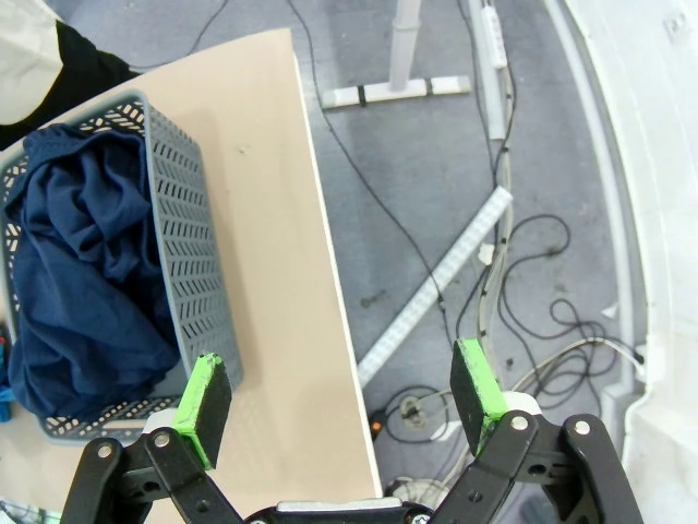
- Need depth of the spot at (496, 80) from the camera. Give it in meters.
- 1.222 m
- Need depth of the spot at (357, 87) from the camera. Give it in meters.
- 1.231 m
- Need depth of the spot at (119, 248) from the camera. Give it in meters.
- 0.267 m
